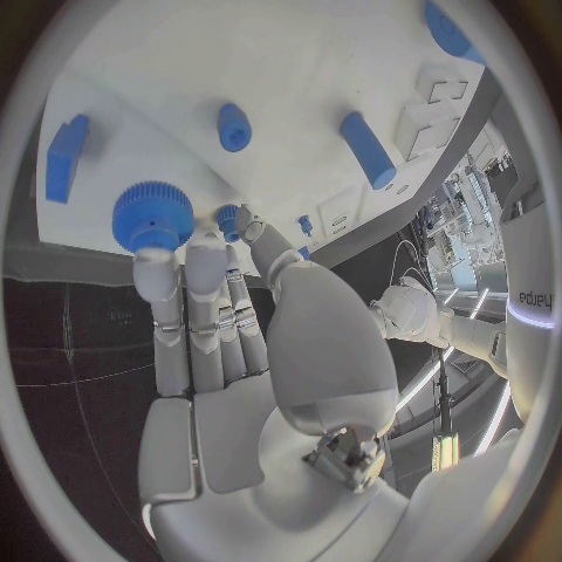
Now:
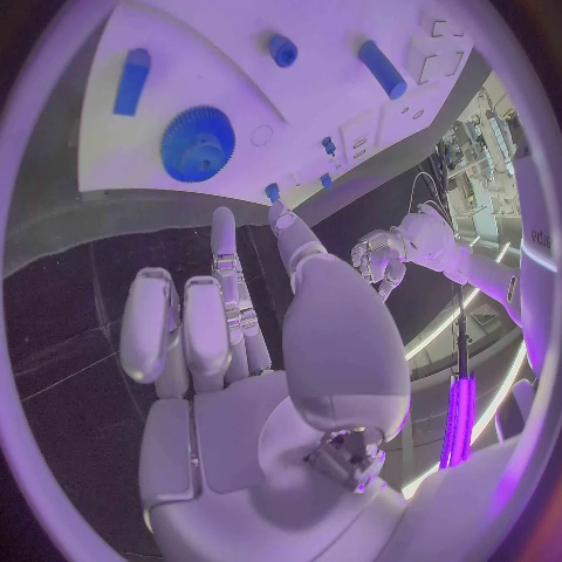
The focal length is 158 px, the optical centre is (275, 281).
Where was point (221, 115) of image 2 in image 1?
[176, 192]
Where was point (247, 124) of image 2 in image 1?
[209, 202]
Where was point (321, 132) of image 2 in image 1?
[296, 211]
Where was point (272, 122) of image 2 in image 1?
[238, 200]
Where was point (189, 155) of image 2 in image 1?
[137, 235]
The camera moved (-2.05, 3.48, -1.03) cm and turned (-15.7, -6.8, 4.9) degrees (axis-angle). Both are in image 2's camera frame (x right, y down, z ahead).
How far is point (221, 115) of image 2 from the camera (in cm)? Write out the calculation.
Match in image 1: (176, 192)
Lens distortion: too large to triangulate
Depth ≈ 8.8 cm
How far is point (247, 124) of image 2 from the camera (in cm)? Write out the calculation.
Match in image 1: (209, 202)
Lens distortion: too large to triangulate
Depth ≈ 11.1 cm
